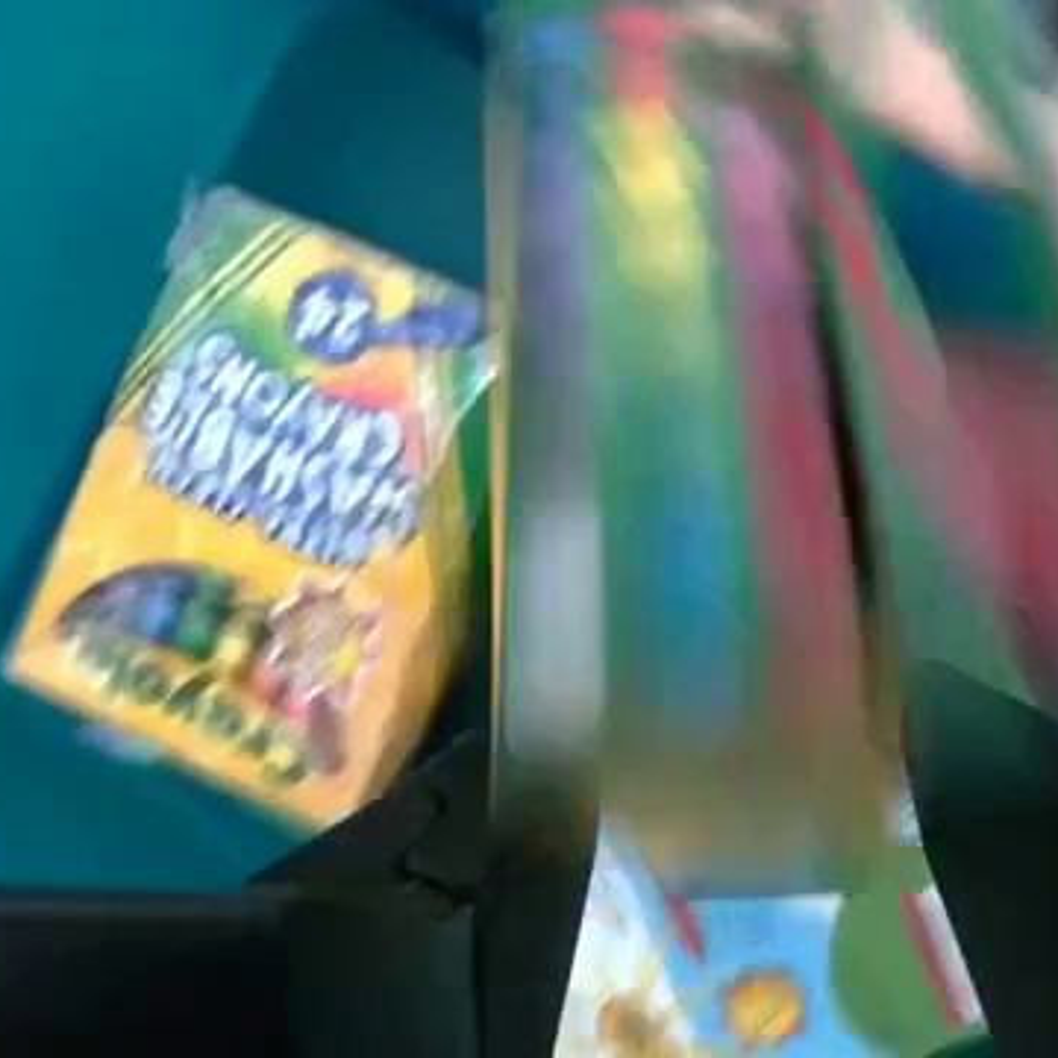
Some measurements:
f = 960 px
<question>How wide should I open the fingers to get around the printed packet at (242,621)?</question>
<answer>~7.3 cm</answer>
<question>What depth does the camera see the printed packet at (242,621) at?</question>
<answer>~17.0 cm</answer>
